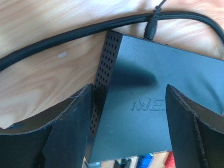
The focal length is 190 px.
- Euclidean distance to the red plug seen at 167,162 from fingertips (cm): 17.3
- the thin barrel plug seen at 151,28 from gripper fingertips (cm): 5.4
